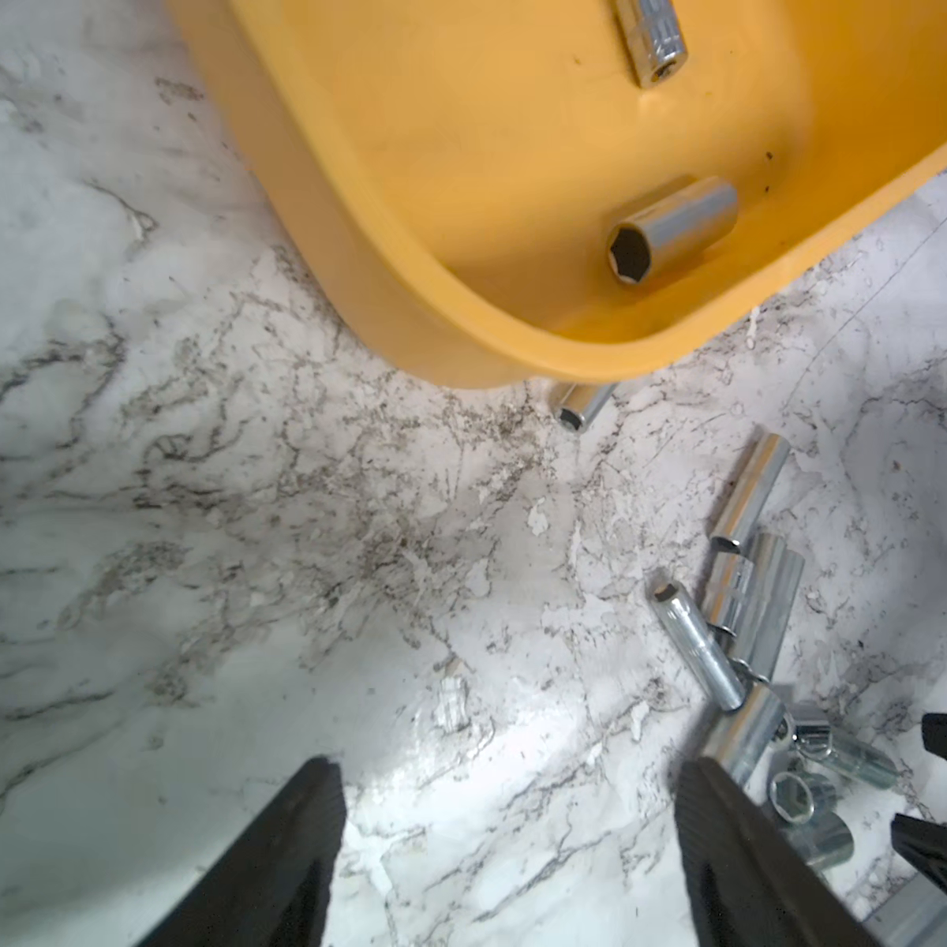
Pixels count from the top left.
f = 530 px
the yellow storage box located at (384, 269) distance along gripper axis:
0.7in
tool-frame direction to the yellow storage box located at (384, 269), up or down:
up
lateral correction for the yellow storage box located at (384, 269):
left
